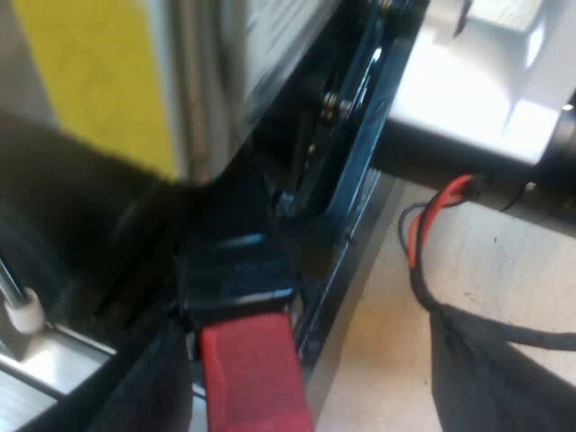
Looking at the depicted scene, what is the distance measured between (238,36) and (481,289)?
1.024ft

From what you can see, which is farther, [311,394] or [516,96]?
[311,394]

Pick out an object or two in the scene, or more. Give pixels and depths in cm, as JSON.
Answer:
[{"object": "machine", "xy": [209, 85], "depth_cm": 8.0}]

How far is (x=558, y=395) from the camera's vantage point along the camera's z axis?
0.081 metres

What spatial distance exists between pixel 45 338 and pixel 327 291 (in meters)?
0.136

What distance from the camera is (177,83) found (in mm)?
76

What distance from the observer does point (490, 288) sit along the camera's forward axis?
0.357 meters

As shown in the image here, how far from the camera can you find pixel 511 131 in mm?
178

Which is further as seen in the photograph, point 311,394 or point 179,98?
point 311,394

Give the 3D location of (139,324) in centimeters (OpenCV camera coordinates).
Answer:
(-7.4, 4.5, 26.0)

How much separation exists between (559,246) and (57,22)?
0.376m

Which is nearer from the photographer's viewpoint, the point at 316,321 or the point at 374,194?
the point at 316,321

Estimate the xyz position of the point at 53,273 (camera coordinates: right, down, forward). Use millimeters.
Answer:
(-109, 20, 249)

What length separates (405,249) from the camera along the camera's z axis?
0.368 meters

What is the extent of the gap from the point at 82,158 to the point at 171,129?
6.86 inches

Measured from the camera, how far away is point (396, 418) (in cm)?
30.2

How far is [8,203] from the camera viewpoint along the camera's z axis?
204 millimetres

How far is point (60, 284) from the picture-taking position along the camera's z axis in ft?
0.847
